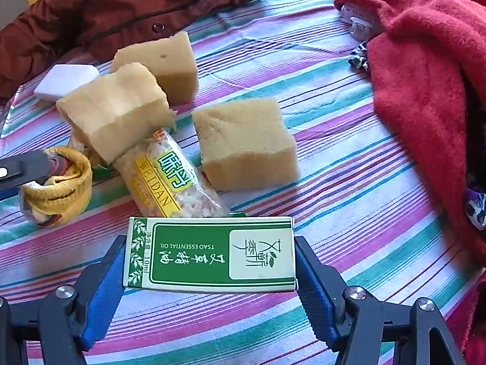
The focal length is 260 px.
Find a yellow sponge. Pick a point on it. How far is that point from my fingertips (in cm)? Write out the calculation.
Where the fingertips would meet: pixel (212, 241), depth ≈ 12.9 cm
Yellow sponge: pixel (247, 148), depth ≈ 15.8 cm
Forward = object depth - fingertip depth = 15.8 - 12.9 = 2.9 cm
Right of the fingertips ≈ 2.2 cm
Down from the fingertips ≈ -4.9 cm
Straight-line distance = √(forward² + right² + down²) = √(2.9² + 2.2² + (-4.9)²) = 6.1 cm
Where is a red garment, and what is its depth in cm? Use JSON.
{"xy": [422, 79], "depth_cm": 15.1}
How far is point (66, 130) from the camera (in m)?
0.26
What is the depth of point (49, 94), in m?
0.28
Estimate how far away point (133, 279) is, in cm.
9.6
